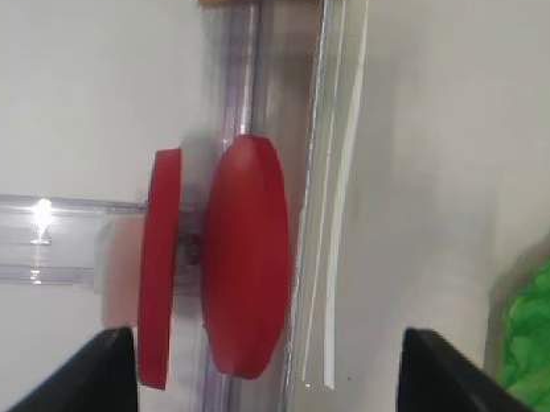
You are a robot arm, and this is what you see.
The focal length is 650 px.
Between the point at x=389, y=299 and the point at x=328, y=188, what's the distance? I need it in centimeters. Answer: About 5.5 cm apart.
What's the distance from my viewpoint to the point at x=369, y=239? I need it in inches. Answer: It's roughly 10.6 in from the lens.
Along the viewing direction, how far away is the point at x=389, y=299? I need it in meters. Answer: Depth: 0.276 m.
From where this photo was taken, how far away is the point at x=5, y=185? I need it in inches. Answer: That's 9.8 in.
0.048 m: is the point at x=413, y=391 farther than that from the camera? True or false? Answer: true
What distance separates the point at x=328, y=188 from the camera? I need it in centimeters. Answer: It's 26.4 cm away.
